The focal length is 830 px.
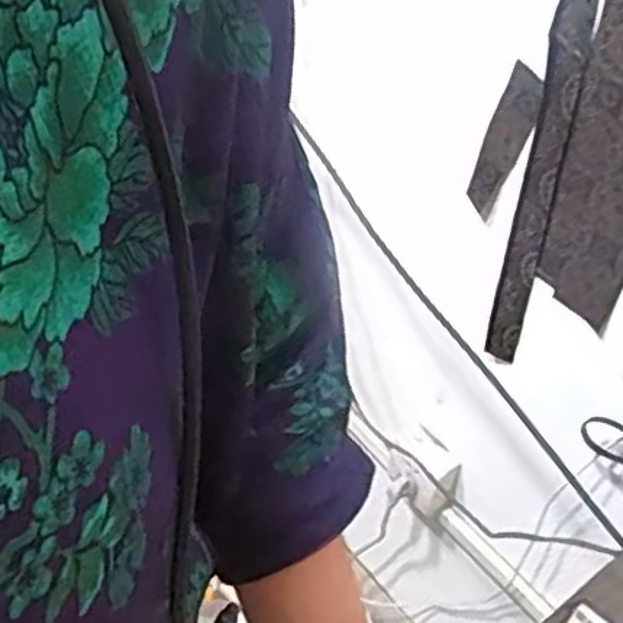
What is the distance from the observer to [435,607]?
128.0 cm

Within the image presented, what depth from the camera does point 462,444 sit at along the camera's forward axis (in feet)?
3.63

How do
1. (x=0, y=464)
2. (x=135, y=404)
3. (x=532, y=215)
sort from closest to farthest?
(x=0, y=464), (x=135, y=404), (x=532, y=215)

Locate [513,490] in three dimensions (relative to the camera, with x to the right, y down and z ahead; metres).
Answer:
(0.250, 0.222, 1.062)

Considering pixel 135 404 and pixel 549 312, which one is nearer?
pixel 135 404

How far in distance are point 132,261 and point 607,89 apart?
66.7 cm

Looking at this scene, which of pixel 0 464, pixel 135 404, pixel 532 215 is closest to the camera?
pixel 0 464

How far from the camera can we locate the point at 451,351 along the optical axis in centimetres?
106.6

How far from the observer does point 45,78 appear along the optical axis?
191mm

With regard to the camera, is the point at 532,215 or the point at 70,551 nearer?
the point at 70,551

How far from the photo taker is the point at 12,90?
0.18 meters

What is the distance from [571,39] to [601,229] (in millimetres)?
187

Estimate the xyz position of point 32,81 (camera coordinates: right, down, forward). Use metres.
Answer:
(-0.065, -0.054, 0.188)

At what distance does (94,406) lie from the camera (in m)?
0.22

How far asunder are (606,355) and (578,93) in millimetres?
269

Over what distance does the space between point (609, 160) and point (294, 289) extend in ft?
1.69

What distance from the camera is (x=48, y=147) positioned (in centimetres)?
19.5

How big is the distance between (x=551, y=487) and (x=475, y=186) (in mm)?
365

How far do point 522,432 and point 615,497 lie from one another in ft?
0.41

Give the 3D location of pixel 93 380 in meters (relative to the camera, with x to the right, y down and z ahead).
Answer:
(-0.058, 0.018, 0.217)

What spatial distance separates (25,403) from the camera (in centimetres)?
19.9

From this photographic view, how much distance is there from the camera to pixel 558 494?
991mm
